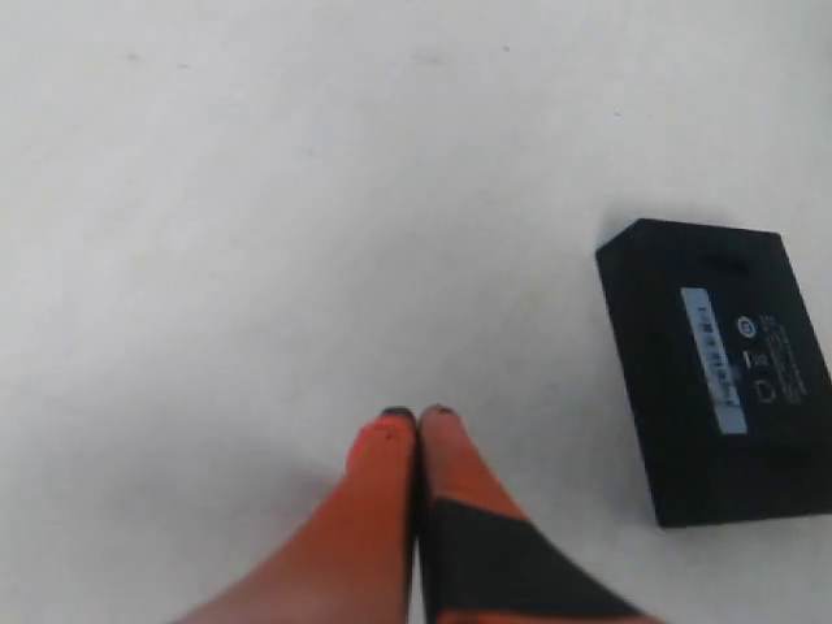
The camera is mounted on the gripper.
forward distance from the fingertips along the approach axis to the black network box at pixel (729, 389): 0.046 m
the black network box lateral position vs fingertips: 0.080 m to the right
